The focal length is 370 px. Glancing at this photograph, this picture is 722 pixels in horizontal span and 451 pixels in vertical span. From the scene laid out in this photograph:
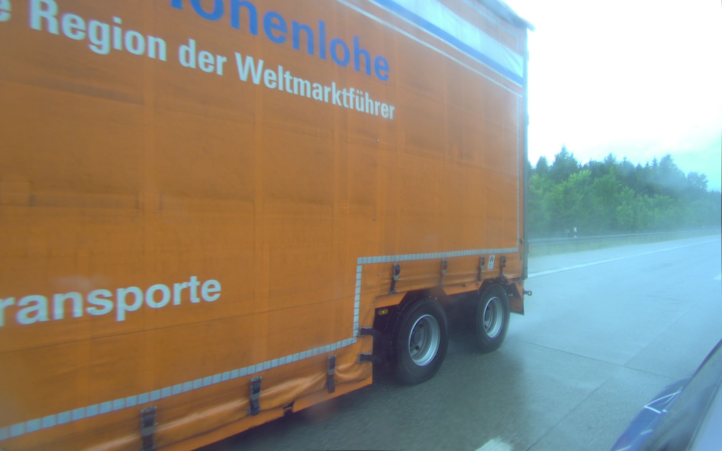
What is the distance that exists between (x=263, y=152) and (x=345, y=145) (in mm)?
669

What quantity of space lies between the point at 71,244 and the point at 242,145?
100cm

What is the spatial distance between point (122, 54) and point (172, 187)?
687mm

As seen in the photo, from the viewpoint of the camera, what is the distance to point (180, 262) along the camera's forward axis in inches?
80.9

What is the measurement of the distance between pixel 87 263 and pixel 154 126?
0.75 meters

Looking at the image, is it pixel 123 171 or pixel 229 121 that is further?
pixel 229 121

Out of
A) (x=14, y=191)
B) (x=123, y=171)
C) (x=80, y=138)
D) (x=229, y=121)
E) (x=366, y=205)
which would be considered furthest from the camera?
(x=366, y=205)

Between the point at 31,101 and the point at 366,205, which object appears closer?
the point at 31,101

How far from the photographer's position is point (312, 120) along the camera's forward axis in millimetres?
2603

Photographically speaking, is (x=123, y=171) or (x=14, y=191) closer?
(x=14, y=191)

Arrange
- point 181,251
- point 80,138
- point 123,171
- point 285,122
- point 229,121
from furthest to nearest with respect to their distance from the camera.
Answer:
point 285,122 > point 229,121 > point 181,251 > point 123,171 > point 80,138

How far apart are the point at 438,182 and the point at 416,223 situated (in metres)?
0.46

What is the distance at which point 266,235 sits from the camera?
2.39 m

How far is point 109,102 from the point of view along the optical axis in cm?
186

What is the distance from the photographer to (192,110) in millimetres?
2113

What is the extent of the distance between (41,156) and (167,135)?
0.56m

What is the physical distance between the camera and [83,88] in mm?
1802

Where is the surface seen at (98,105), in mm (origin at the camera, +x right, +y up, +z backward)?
(-1271, 549, -1839)

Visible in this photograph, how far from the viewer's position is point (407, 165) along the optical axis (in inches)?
126

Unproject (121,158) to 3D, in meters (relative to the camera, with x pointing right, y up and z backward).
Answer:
(-1.20, 0.31, -1.90)

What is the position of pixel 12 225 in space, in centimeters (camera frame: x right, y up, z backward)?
(-151, -2, -164)

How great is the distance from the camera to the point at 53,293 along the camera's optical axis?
1.70 metres

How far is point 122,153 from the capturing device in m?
1.92
